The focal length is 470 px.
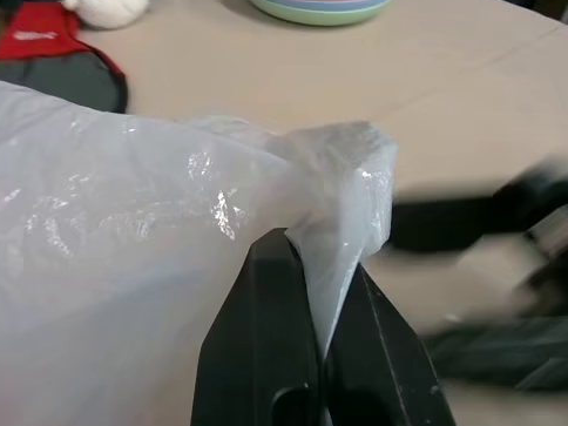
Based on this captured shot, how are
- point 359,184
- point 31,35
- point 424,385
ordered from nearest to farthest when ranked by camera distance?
point 424,385 → point 359,184 → point 31,35

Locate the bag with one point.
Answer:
(85, 281)

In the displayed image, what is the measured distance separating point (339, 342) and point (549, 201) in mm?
113

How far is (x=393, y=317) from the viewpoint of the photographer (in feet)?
0.218

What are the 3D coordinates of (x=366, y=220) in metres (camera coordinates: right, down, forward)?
(0.013, 0.001, 0.077)

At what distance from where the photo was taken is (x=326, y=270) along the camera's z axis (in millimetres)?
71

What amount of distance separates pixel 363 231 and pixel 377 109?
1.111ft

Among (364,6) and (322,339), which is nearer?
(322,339)

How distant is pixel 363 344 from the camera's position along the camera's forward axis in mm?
63

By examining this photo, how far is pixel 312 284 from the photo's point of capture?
7.1 cm

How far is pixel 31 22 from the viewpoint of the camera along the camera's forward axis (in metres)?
0.433

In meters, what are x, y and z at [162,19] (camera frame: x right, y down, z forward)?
(-0.130, -0.208, 0.486)

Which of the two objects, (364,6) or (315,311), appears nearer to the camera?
(315,311)

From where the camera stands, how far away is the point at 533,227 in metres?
0.152

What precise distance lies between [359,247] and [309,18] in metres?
0.471

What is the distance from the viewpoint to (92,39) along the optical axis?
17.54 inches

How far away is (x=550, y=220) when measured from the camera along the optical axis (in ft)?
0.484
